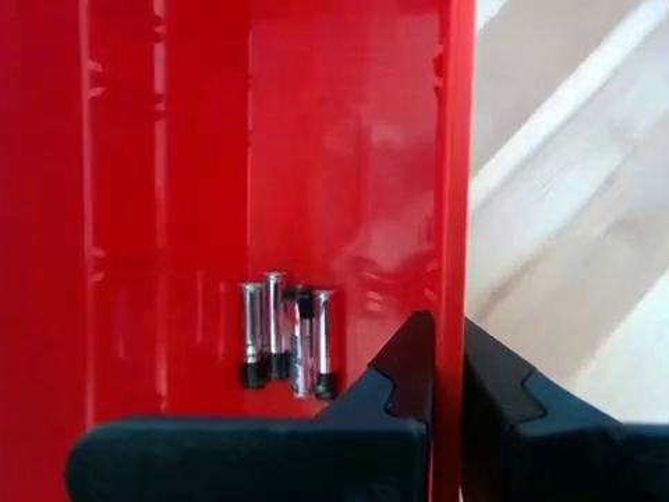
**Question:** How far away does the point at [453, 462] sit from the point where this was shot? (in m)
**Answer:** approximately 0.074 metres

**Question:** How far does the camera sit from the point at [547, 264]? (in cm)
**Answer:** approximately 19.7 centimetres

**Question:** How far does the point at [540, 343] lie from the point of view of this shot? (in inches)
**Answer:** approximately 7.6 inches

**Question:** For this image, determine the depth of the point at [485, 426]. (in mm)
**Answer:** approximately 64 millimetres

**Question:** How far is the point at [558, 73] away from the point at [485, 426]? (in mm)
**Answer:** approximately 200 millimetres

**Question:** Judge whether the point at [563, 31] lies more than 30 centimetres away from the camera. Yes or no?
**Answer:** no

